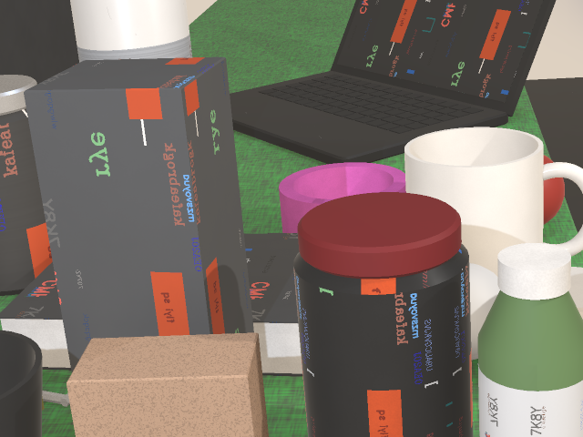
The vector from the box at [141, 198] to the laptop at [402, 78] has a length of 75.0 cm.
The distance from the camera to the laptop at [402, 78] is 121.0 cm.
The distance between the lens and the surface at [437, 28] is 118.4 cm.
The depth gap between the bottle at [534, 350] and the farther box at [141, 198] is 6.9 cm.
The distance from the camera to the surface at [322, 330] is 47.2 cm.
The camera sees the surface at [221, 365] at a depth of 45.7 cm.
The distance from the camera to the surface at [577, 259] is 74.2 cm.
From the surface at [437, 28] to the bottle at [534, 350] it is 80.0 cm.
